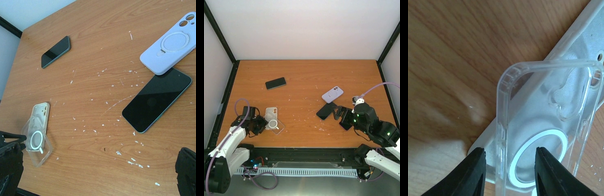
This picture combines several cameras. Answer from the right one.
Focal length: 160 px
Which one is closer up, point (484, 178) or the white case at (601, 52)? Point (484, 178)
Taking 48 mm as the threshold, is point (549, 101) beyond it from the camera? Yes
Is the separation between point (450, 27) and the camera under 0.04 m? No
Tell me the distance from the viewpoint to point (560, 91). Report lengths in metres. 0.12 m
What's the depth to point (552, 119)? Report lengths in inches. 5 in
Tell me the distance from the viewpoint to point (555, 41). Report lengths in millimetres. 104 mm
